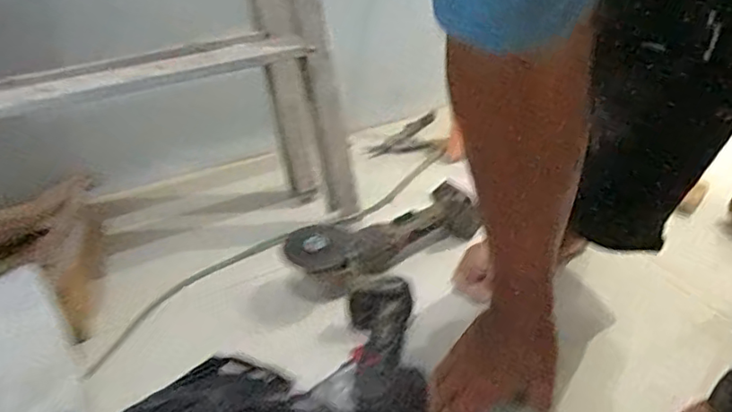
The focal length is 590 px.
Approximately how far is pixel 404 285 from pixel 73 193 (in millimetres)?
633

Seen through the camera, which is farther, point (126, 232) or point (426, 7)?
point (426, 7)

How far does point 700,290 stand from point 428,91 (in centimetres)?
88.0

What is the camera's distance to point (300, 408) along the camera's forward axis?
0.671m

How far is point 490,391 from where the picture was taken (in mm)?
558

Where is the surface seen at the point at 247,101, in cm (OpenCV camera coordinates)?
(-29.6, -26.0, 147.9)

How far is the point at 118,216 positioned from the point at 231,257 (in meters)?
0.247

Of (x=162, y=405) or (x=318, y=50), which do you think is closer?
(x=162, y=405)

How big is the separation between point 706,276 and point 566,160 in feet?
4.318

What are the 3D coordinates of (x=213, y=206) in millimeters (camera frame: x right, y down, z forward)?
(-289, 1, 1121)

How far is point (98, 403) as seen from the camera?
714 mm

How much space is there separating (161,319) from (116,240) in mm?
234

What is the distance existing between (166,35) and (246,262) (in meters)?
0.550

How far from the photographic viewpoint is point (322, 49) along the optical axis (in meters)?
0.862

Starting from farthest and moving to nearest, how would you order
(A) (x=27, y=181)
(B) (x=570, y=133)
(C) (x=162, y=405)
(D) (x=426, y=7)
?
1. (D) (x=426, y=7)
2. (A) (x=27, y=181)
3. (C) (x=162, y=405)
4. (B) (x=570, y=133)

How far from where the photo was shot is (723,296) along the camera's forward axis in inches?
60.19

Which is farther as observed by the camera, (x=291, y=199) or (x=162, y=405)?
(x=291, y=199)

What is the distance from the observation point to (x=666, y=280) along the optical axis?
60.87 inches

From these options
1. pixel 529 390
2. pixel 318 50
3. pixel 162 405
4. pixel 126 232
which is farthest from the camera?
pixel 126 232

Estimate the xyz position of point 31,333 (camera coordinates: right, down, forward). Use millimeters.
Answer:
(-416, 159, 740)

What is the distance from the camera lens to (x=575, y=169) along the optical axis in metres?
0.453

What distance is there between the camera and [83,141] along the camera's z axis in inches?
49.34

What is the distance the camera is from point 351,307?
79.0cm
